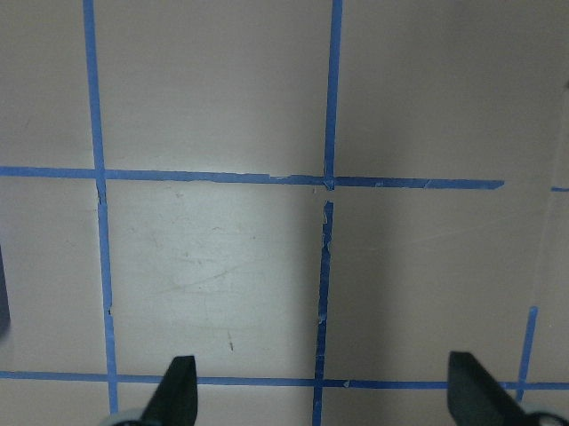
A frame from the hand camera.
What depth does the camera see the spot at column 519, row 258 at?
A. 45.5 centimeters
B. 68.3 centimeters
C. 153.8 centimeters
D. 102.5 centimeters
A
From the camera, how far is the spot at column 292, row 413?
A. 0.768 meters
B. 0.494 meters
B
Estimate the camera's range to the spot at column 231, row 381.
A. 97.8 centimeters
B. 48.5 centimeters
B
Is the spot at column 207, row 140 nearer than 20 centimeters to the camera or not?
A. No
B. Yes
A
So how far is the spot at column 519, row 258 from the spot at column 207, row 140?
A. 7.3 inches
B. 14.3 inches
B
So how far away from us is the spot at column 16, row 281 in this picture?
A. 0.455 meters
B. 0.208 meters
A
